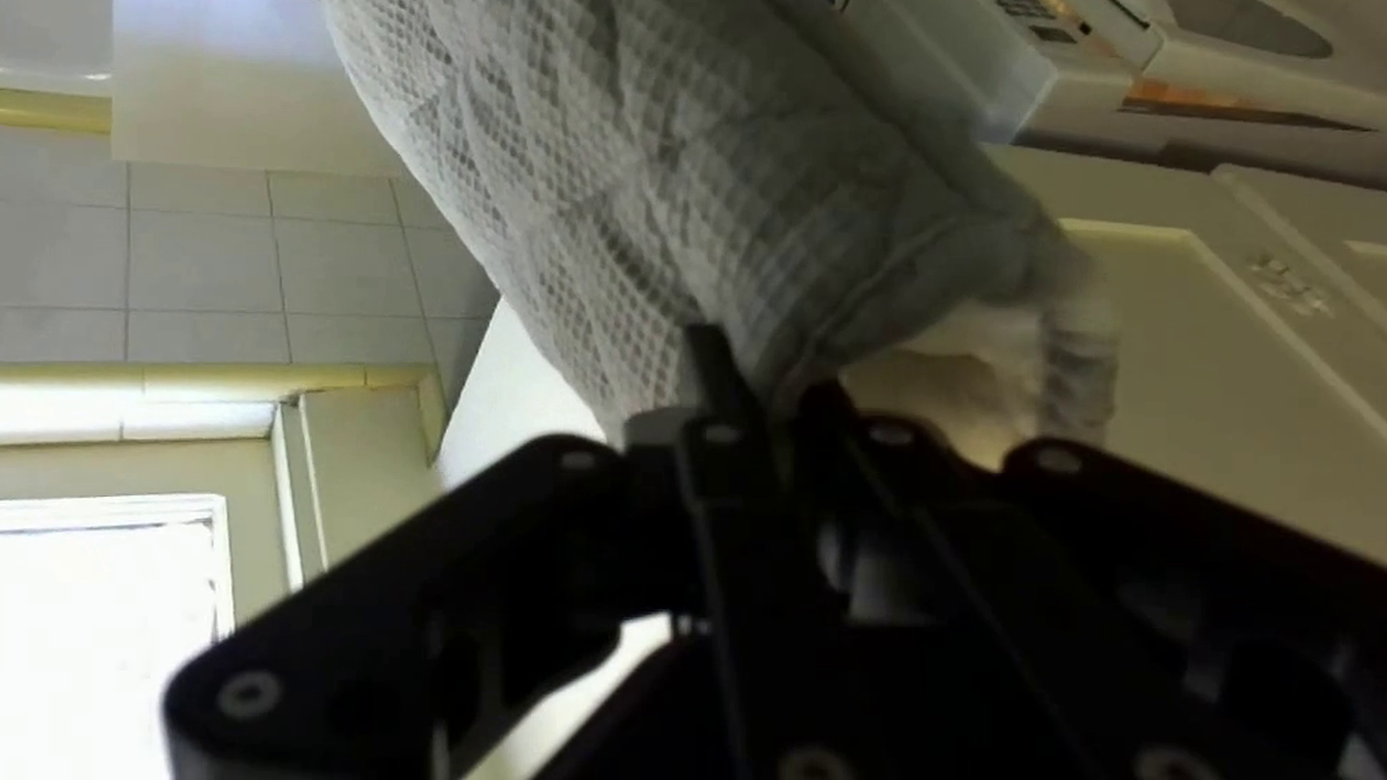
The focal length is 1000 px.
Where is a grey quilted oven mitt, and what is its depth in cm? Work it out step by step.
Position in the image: (581, 22)
Endpoints: (518, 311), (834, 18)
Size in the image = sqrt((834 - 518)^2 + (311 - 18)^2) = 431 px
Real size ≈ 7.8 cm
Depth = focal length * real size / size in the image = 1000 * 7.8 / 431 = 18.1 cm
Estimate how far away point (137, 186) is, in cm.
78.6
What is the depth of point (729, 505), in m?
0.105
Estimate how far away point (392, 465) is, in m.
0.691
